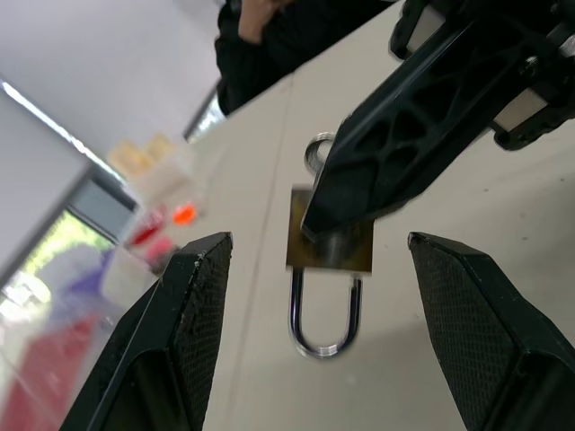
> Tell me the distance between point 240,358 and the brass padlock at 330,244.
Roughly 187 mm
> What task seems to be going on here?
A robot or hand-held gripper seems to be working with a padlock on a table, perhaps to pick it up or unlock it.
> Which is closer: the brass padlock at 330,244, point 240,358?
The brass padlock at 330,244
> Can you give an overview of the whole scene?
The view is tilted and looks across a pale table, where a padlock lies near black gripper fingers and a black mechanical part reaches in from the upper right. A person in dark clothing is partly visible at the top. The background on the left is blurry, with colourful items and a bright window.
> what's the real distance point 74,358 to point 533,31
Roughly 353 mm
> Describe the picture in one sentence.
A brass padlock with a silvery shackle lies on a pale tabletop between black gripper fingers, with another black gripper part reaching over it.
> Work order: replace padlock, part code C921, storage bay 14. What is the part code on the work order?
The part code is C921.
